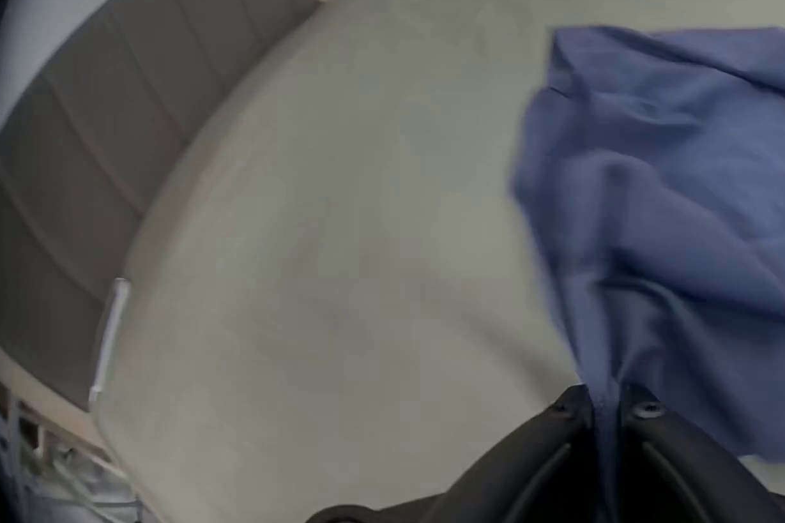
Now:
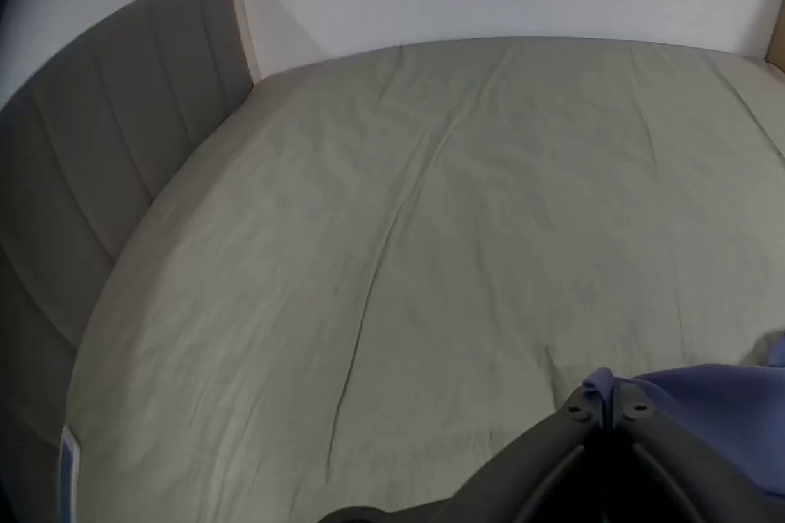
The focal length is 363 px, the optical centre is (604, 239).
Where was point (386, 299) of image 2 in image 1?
[429, 67]
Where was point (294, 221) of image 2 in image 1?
[355, 49]
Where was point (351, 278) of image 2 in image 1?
[401, 63]
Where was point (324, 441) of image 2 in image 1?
[340, 166]
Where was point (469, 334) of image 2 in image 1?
[501, 74]
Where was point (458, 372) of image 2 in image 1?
[485, 96]
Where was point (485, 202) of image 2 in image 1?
[532, 7]
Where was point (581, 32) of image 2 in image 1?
out of view
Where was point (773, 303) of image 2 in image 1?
out of view
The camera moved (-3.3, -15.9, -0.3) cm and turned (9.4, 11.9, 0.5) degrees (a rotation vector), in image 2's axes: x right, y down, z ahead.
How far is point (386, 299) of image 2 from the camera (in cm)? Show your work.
Same point in image 1: (429, 67)
Lens distortion: too large to triangulate
Depth ≈ 26.6 cm
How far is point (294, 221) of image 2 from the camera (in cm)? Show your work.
Same point in image 1: (355, 49)
Lens distortion: too large to triangulate
Depth ≈ 30.8 cm
